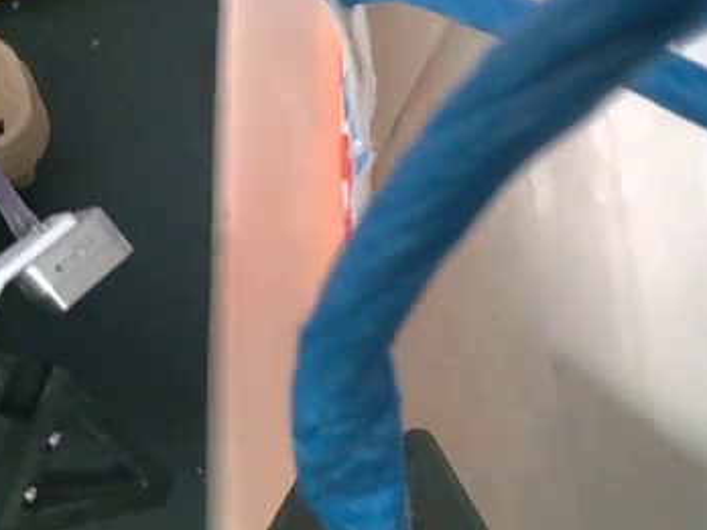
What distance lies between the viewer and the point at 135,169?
560mm

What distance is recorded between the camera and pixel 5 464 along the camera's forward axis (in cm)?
29.4

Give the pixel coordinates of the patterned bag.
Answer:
(606, 232)

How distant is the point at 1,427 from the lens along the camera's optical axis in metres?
0.29

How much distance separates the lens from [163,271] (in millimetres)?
519

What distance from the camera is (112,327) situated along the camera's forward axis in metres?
0.50

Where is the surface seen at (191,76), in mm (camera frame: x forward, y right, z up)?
(607, -125, 147)

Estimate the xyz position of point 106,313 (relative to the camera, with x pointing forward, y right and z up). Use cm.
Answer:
(50.3, -15.5, -3.0)

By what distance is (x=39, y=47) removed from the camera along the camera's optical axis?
2.025 feet

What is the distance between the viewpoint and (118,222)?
1.761ft

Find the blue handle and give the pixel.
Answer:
(358, 476)

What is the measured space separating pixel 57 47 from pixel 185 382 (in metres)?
0.31

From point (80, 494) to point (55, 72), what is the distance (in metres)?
0.39

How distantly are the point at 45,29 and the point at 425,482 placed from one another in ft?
2.11

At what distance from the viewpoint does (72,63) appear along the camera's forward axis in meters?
0.61
